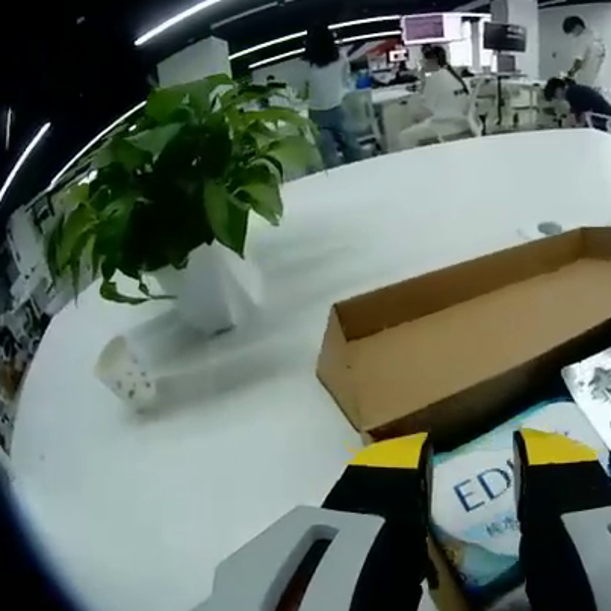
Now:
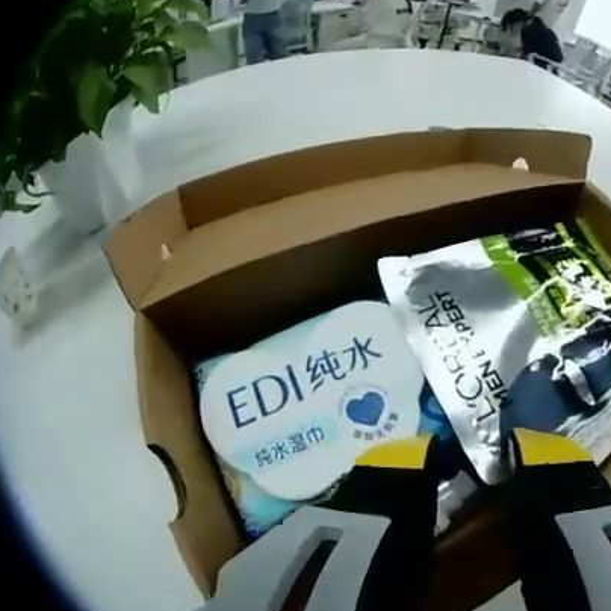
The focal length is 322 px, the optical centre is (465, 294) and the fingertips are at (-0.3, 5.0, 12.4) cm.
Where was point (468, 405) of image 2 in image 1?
out of view
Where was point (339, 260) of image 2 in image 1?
[532, 374]
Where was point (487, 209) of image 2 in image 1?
out of view
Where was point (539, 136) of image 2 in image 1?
out of view
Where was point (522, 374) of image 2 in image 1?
out of view
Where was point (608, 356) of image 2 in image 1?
out of view
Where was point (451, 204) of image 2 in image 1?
[607, 319]
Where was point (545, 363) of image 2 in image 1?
out of view
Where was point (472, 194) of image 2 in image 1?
out of view
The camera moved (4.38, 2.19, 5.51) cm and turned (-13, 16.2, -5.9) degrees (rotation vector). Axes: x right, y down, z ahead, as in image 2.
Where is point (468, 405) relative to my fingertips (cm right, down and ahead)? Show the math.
Match in image 1: out of view, so can't triangulate
Depth by eye ≈ 12.8 cm
Right of the camera ≈ 0.1 cm
Down from the camera ≈ 4.6 cm
From the fingertips = (right, down, depth) − fingertips = (0.1, 4.6, 12.8) − (-0.3, 5.0, 12.4) = (0.4, -0.4, 0.4) cm
If I closed now, would that point be between the fingertips? yes
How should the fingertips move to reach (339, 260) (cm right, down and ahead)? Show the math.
Match in image 1: (532, 374)
Lens distortion: too large to triangulate
Depth by eye ≈ 14.7 cm
Right of the camera ≈ -6.1 cm
Down from the camera ≈ -1.6 cm
From the fingertips = (right, down, depth) − fingertips = (-6.1, -1.6, 14.7) − (-0.3, 5.0, 12.4) = (-5.8, -6.6, 2.3) cm
If I closed now, would that point be between the fingertips? no
